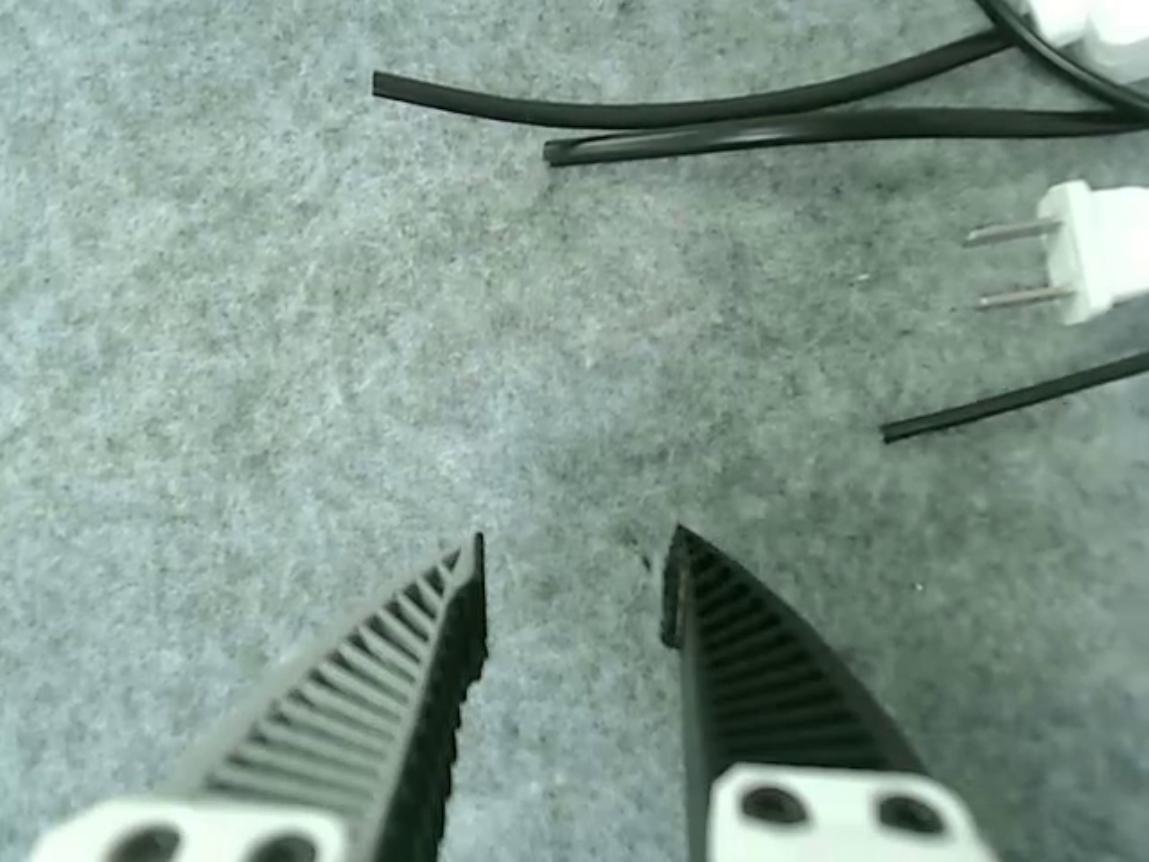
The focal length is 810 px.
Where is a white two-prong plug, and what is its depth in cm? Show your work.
Pixel: (1096, 232)
Edges: (1057, 187), (1057, 300)
Apparent span = 300 - 187 = 113 px
Actual span ≈ 2.0 cm
Distance = focal length × actual span / apparent span = 810 × 2.0 / 113 = 14.3 cm
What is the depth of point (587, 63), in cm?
17.9
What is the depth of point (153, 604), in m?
0.171
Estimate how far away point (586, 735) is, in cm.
15.2
